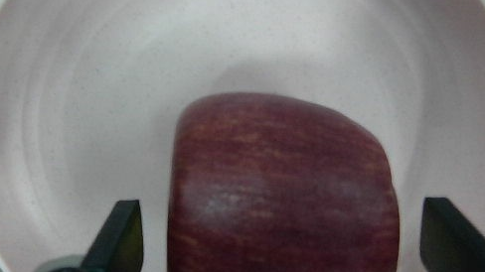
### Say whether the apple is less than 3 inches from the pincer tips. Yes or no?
yes

